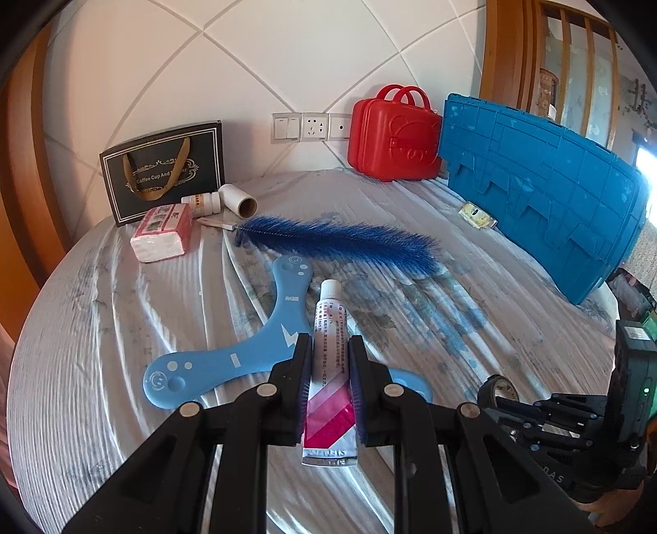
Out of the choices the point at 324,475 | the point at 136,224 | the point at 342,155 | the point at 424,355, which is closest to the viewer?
the point at 324,475

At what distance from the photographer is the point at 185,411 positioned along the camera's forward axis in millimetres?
65

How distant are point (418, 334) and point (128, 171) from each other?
58.1 cm

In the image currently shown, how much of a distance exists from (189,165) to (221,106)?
194 millimetres

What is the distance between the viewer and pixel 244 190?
56.0cm

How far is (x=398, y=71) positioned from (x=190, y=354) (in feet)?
3.009

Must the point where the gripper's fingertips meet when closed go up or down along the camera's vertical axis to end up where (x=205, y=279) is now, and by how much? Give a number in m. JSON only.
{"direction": "up", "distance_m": 0.033}

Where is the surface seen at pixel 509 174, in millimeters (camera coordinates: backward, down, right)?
(-402, -222, 389)

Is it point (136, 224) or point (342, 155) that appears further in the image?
point (342, 155)

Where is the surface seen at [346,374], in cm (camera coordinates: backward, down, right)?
(-10.8, 4.3, 0.9)

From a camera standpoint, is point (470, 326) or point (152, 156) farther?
point (152, 156)

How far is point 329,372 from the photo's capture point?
0.109 m

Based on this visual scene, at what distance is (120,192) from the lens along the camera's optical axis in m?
0.378

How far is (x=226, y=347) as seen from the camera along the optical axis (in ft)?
0.741

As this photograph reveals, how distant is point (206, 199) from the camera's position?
16.92 inches

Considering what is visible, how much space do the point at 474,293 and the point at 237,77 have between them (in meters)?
0.682

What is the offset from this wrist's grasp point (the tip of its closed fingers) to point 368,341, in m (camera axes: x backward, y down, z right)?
(-0.126, 0.032, 0.043)

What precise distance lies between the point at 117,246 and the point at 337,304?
467 mm

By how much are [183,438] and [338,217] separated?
0.460 m

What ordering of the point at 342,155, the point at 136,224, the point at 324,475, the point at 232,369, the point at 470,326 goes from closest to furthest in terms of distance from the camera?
the point at 324,475 → the point at 232,369 → the point at 470,326 → the point at 136,224 → the point at 342,155

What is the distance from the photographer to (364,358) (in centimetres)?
10.0

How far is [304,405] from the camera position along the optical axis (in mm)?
81

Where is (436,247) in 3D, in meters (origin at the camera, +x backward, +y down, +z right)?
(-0.421, -0.056, 0.195)

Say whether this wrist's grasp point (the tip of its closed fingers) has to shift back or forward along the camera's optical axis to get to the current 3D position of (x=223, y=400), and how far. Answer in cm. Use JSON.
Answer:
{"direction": "forward", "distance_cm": 6.1}

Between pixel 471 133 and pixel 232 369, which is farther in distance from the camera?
pixel 471 133

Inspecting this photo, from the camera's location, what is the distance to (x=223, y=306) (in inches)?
10.90

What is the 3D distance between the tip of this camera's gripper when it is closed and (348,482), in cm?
12.6
